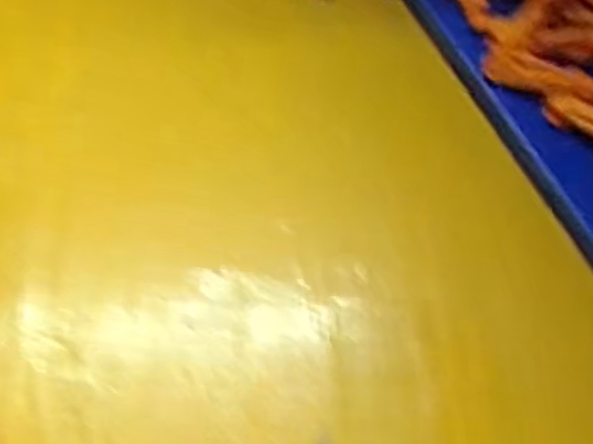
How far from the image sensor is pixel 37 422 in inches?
14.22

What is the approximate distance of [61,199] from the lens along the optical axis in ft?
1.423

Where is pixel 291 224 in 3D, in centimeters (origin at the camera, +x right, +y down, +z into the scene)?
(-0.4, 0.2, 45.8)

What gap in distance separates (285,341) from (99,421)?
0.370ft

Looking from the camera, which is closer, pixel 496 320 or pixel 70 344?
pixel 70 344

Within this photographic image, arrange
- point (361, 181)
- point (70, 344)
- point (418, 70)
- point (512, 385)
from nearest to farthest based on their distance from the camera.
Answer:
point (70, 344) → point (512, 385) → point (361, 181) → point (418, 70)

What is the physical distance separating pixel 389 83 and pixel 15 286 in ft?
0.939

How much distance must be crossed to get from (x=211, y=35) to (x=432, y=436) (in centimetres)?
30.5

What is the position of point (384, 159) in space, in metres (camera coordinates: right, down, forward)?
(0.054, -0.039, 0.494)

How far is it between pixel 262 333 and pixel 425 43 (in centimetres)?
25.1

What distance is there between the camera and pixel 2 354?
0.374 meters

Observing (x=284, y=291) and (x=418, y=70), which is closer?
(x=284, y=291)

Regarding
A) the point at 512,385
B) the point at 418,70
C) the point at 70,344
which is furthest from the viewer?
the point at 418,70

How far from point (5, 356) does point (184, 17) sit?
272mm

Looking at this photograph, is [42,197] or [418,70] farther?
[418,70]

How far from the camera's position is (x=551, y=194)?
0.499m

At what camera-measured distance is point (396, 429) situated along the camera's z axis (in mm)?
398

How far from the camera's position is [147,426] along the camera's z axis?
1.218 ft

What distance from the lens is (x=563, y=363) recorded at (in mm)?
435

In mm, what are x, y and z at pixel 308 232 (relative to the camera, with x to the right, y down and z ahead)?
(6, 7, 457)

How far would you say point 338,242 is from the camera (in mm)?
456

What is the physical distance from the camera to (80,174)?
445 mm

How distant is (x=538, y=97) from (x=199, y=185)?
228mm
